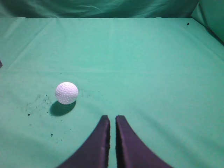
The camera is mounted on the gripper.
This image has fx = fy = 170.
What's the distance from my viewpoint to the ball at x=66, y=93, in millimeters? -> 295 millimeters
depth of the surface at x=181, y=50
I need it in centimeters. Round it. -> 47 centimeters
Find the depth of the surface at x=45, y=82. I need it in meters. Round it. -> 0.37 meters
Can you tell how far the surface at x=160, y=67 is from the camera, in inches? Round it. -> 16 inches
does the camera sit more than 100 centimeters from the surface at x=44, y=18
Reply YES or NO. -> NO
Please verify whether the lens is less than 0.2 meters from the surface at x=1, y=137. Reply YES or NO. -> NO
